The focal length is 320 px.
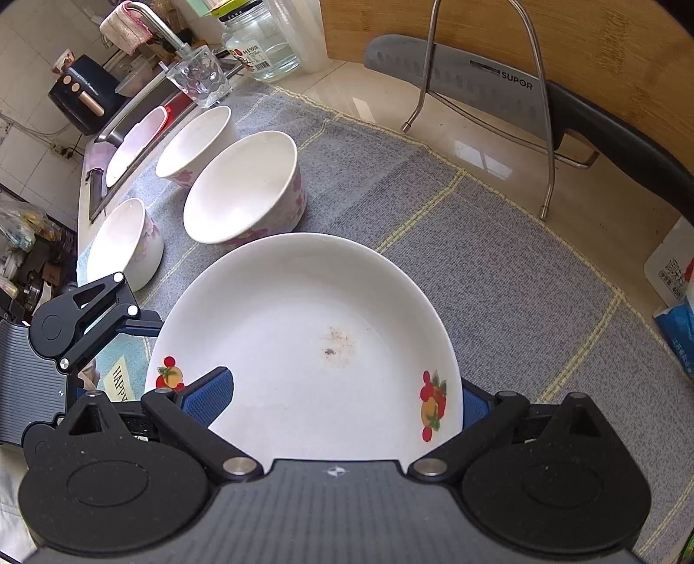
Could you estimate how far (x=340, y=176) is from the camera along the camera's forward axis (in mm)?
267

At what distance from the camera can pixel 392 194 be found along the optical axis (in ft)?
0.791

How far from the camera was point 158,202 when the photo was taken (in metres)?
0.375

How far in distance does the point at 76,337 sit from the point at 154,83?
3.599 ft

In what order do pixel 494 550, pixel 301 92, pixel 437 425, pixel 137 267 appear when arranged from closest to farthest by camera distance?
1. pixel 494 550
2. pixel 437 425
3. pixel 137 267
4. pixel 301 92

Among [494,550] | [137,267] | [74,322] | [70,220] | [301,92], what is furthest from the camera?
[70,220]

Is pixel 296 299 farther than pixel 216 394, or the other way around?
pixel 296 299

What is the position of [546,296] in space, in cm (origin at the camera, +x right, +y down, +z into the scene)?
(13.3, -0.1, 17.2)

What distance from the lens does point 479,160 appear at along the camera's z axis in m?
0.223

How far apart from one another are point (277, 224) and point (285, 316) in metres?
0.086

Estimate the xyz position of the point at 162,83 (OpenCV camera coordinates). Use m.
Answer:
(-0.592, -0.732, 0.803)

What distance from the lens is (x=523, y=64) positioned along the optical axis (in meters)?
0.132

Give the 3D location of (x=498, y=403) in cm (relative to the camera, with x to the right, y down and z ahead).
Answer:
(5.1, 3.3, 8.8)

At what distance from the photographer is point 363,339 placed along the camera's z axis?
0.155 m

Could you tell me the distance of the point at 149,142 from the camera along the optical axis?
500 millimetres

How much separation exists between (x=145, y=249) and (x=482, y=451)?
1.079 feet

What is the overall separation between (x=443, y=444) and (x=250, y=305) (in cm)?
13.3

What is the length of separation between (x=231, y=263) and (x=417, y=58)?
205 millimetres

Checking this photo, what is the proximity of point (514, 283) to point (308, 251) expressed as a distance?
0.130 metres

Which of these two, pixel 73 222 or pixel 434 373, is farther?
pixel 73 222

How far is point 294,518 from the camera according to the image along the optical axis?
43 millimetres

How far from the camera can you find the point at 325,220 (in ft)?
0.838

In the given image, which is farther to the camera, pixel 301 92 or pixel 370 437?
pixel 301 92
